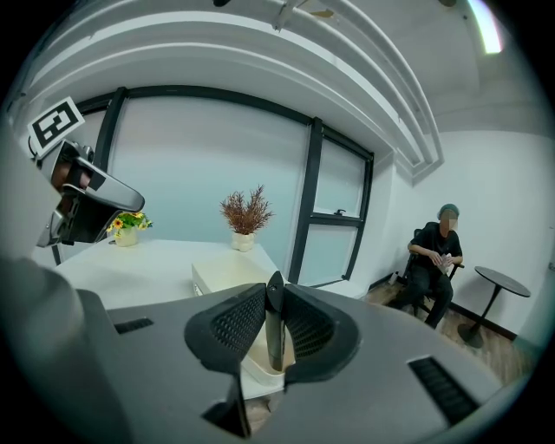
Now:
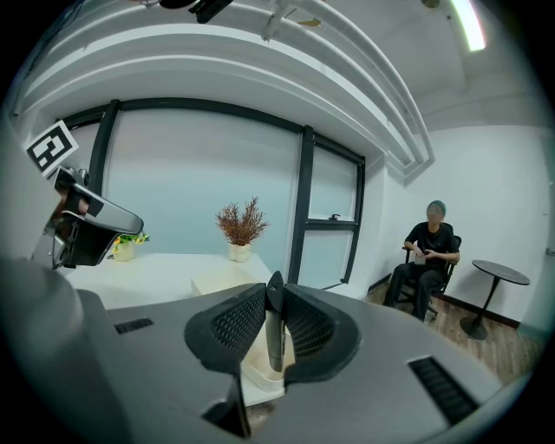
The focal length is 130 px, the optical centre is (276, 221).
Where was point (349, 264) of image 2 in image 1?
[351, 261]
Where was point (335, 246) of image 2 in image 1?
[338, 242]
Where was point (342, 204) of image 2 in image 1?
[348, 199]
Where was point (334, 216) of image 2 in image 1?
[339, 211]
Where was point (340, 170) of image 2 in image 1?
[348, 165]
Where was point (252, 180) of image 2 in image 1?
[258, 171]
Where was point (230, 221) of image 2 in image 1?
[234, 209]
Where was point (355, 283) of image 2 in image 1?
[357, 280]
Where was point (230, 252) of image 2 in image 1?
[233, 241]
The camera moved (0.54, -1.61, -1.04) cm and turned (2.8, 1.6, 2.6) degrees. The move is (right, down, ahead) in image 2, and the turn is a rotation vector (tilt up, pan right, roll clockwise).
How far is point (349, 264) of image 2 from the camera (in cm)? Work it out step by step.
Match in image 1: (351, 261)
Lens distortion: too large to triangulate
Depth by eye ≈ 155.4 cm
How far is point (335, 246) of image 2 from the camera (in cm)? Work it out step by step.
Match in image 1: (338, 242)
Lens distortion: small
Corrected for the turn = (338, 242) rotated by (-2.8, -1.6, -2.6) degrees = (335, 246)
Parallax in x = 335 - 335 = 0 px, too small to triangulate
Depth by eye ≈ 144.1 cm
